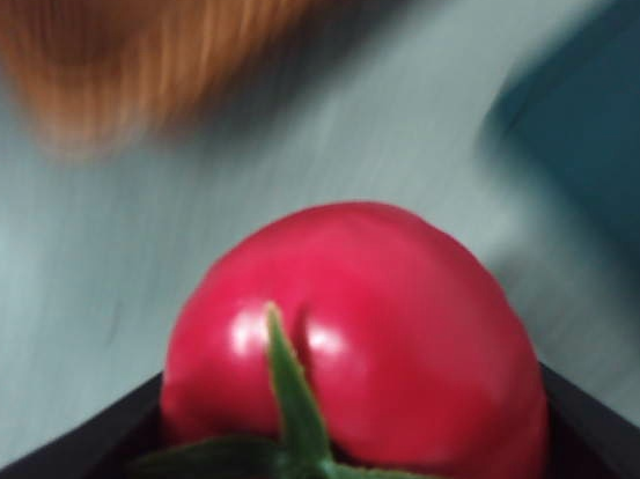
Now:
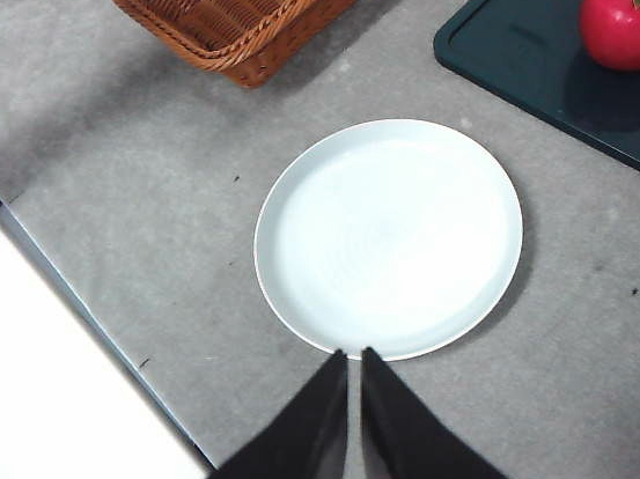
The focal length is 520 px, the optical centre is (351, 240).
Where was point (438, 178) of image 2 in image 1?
hidden
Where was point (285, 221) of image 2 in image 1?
hidden
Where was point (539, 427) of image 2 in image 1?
out of view
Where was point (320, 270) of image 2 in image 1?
out of view
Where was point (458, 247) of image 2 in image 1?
out of view
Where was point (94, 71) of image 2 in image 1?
out of view
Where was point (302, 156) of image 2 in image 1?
hidden
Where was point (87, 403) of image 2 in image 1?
out of view
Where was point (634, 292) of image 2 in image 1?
out of view
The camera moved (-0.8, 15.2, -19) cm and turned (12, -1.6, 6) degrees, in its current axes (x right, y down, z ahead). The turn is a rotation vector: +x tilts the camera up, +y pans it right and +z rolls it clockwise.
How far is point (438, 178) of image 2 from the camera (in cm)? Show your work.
In image 1: hidden, so can't triangulate
Depth ≈ 38.1 cm
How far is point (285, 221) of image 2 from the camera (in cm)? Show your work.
In image 1: hidden, so can't triangulate
Depth ≈ 39.0 cm
